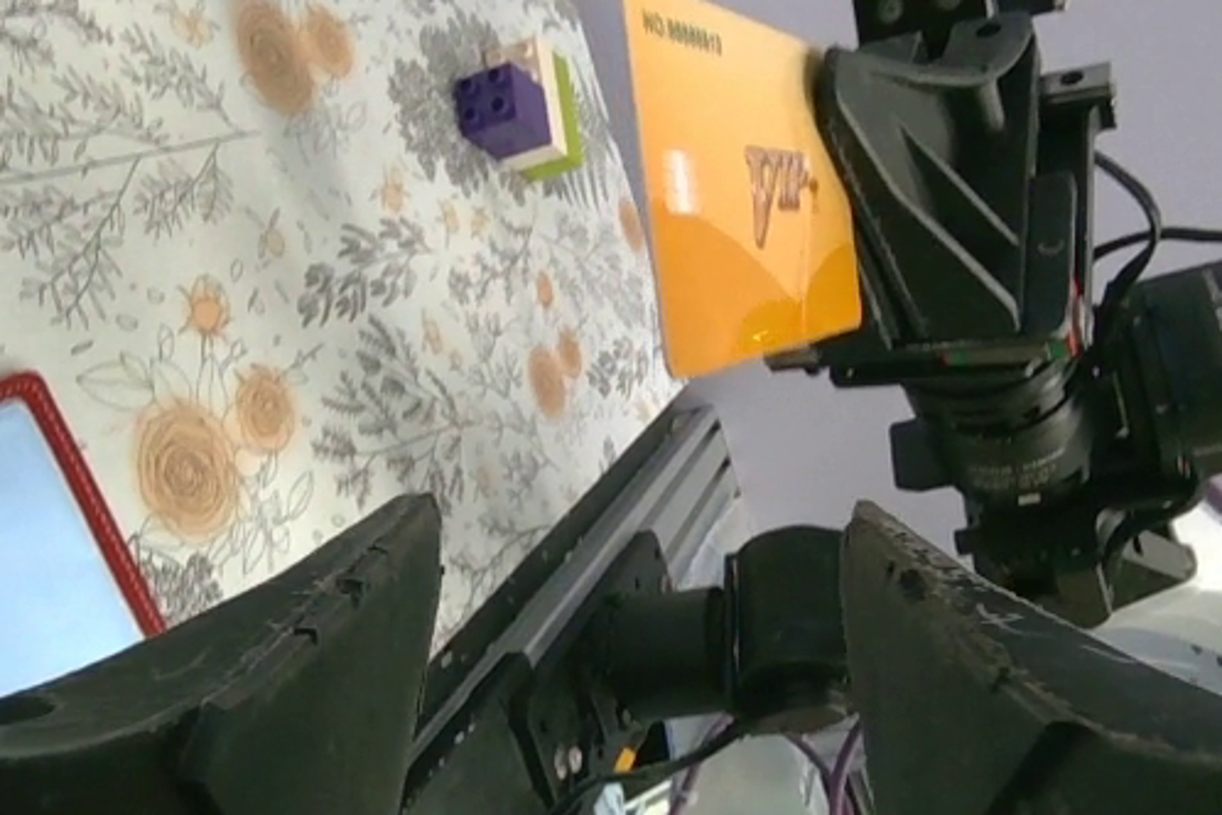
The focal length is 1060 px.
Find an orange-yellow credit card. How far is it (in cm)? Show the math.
Position in the image: (739, 175)
Opposite edges: (721, 8), (767, 351)
Apparent size = √((767 − 721)² + (351 − 8)²) = 346 px
True size ≈ 5.4 cm
Distance from the camera = focal length × true size ÷ apparent size = 1060 × 5.4 ÷ 346 = 16.5 cm
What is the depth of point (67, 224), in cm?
29.1
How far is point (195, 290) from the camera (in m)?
0.332
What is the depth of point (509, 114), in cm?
52.1
